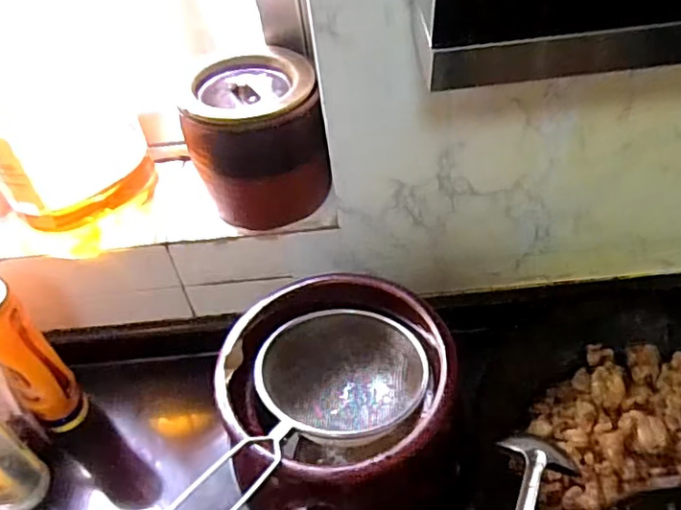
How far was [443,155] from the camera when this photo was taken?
23.78 inches

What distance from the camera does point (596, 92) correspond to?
56.0 centimetres

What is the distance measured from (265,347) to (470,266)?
0.299 meters

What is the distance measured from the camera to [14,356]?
61.8 cm

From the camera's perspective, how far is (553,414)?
584mm

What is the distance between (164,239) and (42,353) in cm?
16.8

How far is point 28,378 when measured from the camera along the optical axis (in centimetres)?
64.4

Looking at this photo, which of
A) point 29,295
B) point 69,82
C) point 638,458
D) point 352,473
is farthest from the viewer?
point 29,295

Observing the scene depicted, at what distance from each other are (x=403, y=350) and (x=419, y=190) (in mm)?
173

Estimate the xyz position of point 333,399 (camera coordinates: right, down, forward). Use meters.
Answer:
(-0.006, 0.126, 0.545)

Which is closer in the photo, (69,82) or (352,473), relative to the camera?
(352,473)

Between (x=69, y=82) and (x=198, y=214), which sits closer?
(x=69, y=82)

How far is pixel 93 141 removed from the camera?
62.8 cm

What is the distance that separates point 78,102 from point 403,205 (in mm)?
342

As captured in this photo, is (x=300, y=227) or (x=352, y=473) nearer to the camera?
(x=352, y=473)

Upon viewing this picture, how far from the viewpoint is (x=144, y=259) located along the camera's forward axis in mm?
691

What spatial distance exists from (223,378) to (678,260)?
550 millimetres

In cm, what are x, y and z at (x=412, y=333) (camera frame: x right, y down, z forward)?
(6.2, 6.7, 53.4)

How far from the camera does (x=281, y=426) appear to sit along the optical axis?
45.8cm

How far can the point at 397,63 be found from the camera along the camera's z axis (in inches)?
20.91

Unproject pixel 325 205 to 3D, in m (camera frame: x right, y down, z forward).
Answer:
(-0.016, -0.052, 0.658)

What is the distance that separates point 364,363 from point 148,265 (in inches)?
11.25

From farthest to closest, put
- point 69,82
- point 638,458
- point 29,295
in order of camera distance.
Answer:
point 29,295 > point 69,82 > point 638,458
